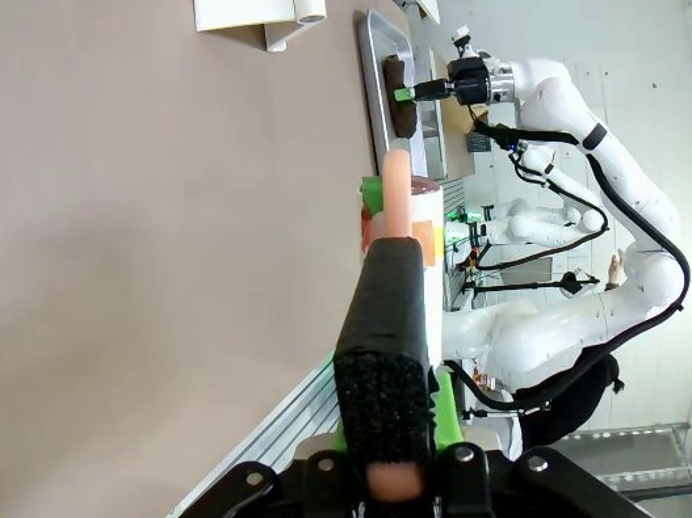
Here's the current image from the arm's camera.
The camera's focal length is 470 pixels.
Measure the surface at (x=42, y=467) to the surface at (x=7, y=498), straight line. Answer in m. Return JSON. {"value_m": 0.030}
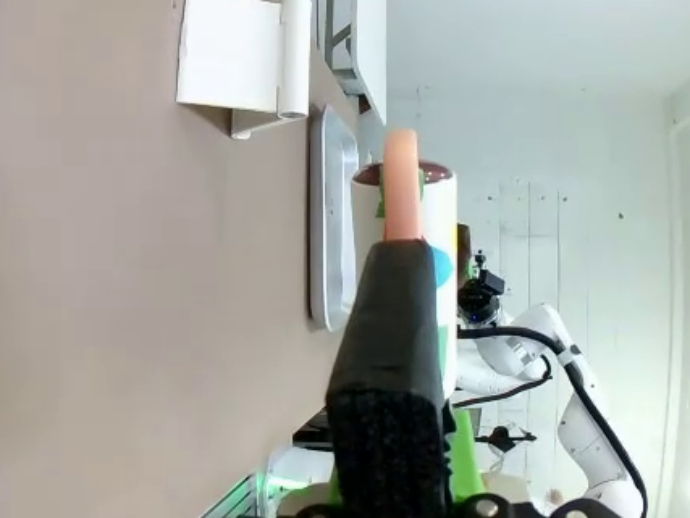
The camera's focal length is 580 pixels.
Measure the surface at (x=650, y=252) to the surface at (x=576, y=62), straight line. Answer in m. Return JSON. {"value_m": 1.552}
